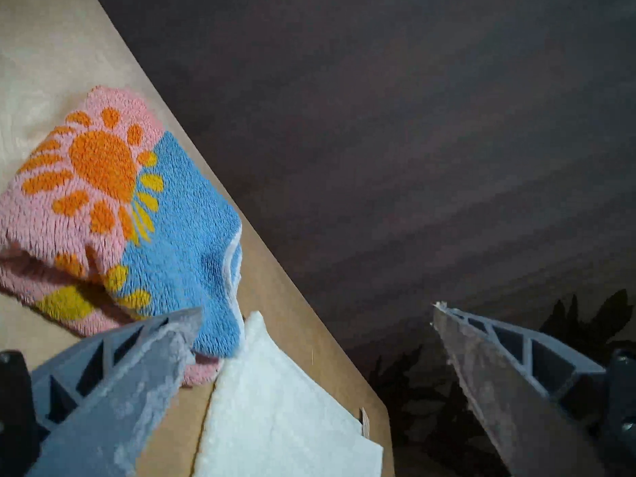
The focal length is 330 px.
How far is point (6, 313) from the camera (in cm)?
14.6
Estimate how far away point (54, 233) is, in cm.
13.6
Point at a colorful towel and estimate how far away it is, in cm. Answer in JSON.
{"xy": [122, 206], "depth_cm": 17.3}
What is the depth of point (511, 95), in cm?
83.8
